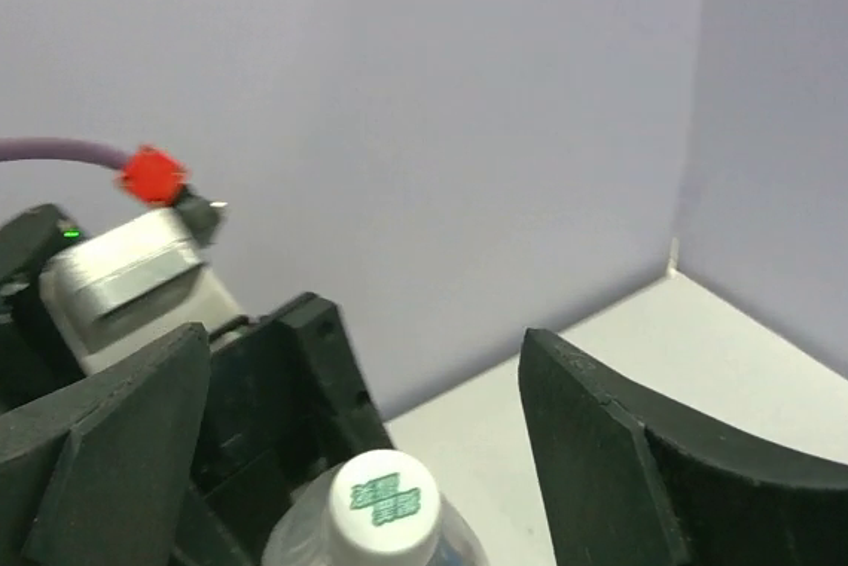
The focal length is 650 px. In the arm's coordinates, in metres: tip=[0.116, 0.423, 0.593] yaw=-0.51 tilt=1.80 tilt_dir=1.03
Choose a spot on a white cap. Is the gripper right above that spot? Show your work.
White cap: pixel (386, 492)
Going straight down, the gripper lands at: (390, 455)
Error right in the picture: about -0.002 m
Error up in the picture: about -0.010 m
Picture right, in the arm's axes = (cos(yaw), sin(yaw)) = (cos(-0.51), sin(-0.51)) = (0.873, -0.488)
Picture up, in the arm's axes = (-sin(yaw), cos(yaw)) = (0.488, 0.873)
Move = error right * picture right + error up * picture up = -0.002 * (0.873, -0.488) + (-0.010) * (0.488, 0.873) = (-0.007, -0.008) m
New position = tip + move = (0.116, 0.423) + (-0.007, -0.008) = (0.109, 0.415) m
Distance to move = sqrt((-0.007)^2 + (-0.008)^2) = 0.011 m
Lined up (within 0.02 m)? 0.011 < 0.02, so yes
